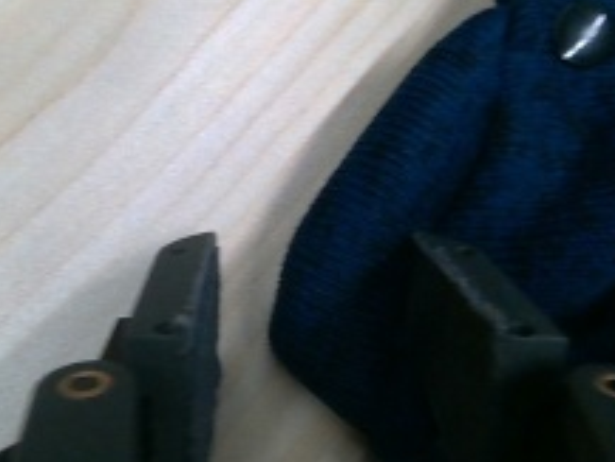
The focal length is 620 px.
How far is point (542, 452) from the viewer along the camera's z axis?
72 mm

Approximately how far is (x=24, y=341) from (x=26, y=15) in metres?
0.066

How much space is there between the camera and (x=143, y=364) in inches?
2.71

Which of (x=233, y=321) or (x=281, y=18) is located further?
(x=281, y=18)

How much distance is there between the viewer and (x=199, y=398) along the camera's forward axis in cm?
7.6

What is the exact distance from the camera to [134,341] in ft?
0.225

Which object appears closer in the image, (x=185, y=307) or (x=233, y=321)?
(x=185, y=307)

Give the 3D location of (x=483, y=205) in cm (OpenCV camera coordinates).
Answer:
(2.6, -0.4, 9.5)

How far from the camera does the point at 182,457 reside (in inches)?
2.81

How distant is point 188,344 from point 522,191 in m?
0.056

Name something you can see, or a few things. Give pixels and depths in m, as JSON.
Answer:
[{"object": "small dark button", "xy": [585, 32], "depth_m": 0.102}, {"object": "knit", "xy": [568, 174], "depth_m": 0.096}]

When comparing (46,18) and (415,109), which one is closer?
(415,109)

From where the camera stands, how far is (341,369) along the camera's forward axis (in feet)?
0.331

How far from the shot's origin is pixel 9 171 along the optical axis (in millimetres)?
112

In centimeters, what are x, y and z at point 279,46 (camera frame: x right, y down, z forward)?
(-0.6, -3.9, 13.1)

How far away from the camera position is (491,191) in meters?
0.095

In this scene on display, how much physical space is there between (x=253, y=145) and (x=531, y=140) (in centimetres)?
5.2
